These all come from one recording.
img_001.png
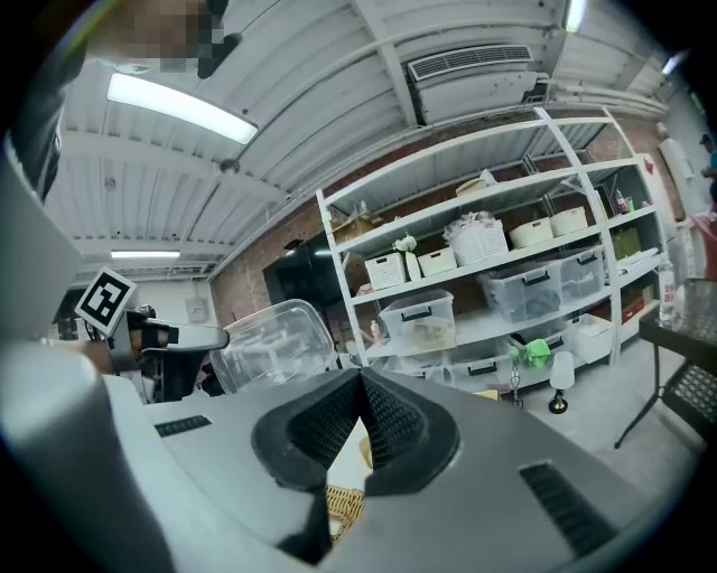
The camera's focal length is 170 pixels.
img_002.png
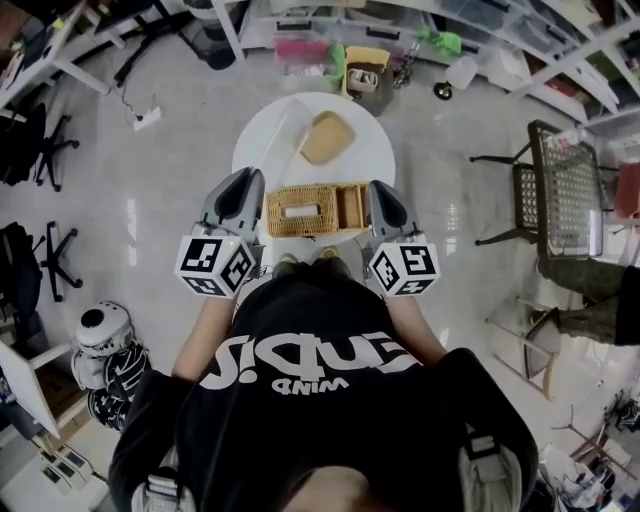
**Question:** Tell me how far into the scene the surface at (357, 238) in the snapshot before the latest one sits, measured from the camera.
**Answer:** 1.19m

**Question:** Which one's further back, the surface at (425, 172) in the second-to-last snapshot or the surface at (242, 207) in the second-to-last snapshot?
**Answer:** the surface at (242, 207) in the second-to-last snapshot

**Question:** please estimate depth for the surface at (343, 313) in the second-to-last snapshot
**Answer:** 2.04m

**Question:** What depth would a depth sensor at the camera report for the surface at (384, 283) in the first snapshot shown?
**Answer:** 1.17m

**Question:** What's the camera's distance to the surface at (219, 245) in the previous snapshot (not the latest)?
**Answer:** 2.96m

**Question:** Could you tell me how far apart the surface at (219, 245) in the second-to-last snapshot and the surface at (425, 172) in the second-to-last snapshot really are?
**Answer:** 3.99m

